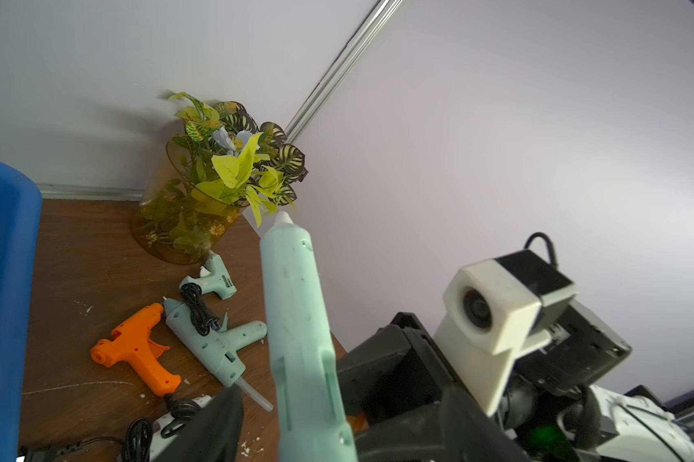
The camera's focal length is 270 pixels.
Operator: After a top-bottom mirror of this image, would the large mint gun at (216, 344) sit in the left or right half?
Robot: left
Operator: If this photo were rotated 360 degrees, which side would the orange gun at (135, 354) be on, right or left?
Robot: left
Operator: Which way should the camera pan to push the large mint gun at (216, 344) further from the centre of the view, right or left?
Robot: right
